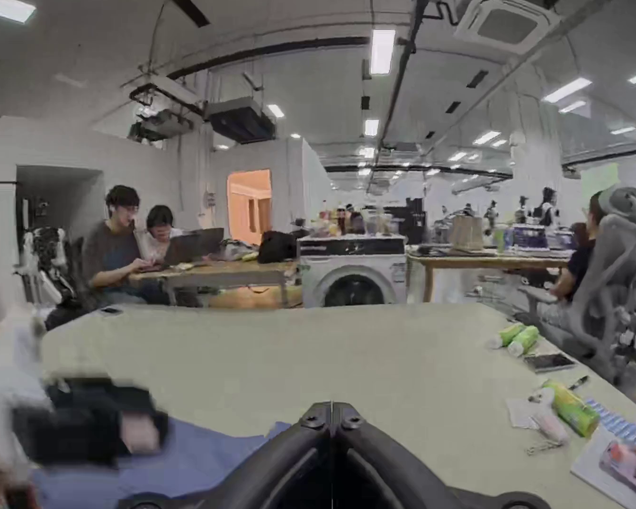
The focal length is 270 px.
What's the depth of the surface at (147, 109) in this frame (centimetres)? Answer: ~445.1 centimetres
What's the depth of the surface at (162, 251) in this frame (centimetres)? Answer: ~179.0 centimetres
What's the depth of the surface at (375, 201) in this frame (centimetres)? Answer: ~816.1 centimetres
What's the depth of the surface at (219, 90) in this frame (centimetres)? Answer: ~559.7 centimetres
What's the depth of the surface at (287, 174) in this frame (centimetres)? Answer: ~623.9 centimetres
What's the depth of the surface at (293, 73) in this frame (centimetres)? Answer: ~614.2 centimetres
